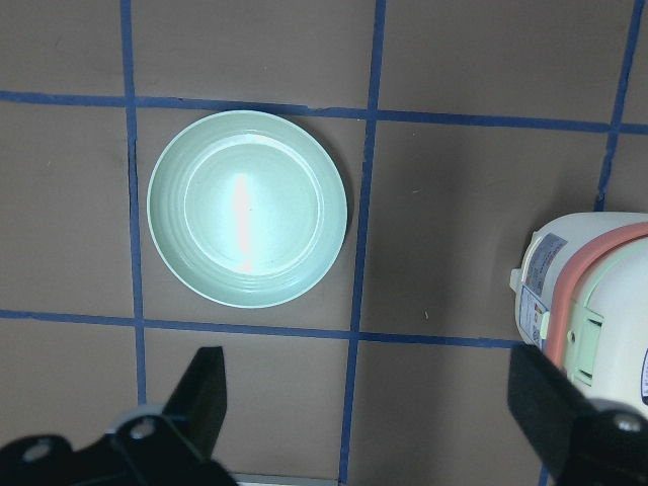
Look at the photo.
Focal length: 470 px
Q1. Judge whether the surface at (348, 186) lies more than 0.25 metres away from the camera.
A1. yes

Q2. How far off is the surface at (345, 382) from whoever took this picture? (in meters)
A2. 0.539 metres

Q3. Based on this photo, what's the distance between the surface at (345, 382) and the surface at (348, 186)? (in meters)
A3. 0.223 metres

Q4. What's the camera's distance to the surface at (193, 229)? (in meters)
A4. 0.491 metres

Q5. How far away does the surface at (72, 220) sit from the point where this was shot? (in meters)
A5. 0.498 metres

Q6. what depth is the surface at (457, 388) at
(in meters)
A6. 0.539 metres

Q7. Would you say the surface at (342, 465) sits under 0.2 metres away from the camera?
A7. no

